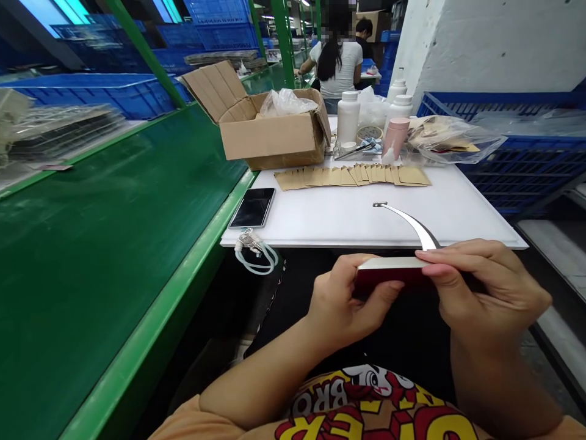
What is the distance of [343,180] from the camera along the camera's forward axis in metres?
0.509

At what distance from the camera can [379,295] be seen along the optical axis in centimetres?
15.9

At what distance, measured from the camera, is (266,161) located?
1.885ft

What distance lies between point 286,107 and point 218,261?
56.9cm

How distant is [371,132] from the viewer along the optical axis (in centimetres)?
64.2

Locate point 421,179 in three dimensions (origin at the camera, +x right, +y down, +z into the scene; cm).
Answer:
(34.2, -14.3, 46.9)

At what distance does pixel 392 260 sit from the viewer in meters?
0.147

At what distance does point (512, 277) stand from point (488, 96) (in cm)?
130.3

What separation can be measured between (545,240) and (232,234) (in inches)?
45.81

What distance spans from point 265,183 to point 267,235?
21.9cm

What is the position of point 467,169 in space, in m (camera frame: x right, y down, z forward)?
(0.608, -0.237, 0.587)

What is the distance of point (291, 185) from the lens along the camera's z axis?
525mm

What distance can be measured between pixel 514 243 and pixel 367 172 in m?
0.390

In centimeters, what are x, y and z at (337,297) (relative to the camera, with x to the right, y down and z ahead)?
(3.6, 8.2, 15.4)

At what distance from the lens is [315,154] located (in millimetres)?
538

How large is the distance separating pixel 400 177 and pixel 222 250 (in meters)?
0.492

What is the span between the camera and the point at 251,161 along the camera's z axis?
1.975 feet

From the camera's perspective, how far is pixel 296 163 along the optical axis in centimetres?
56.7
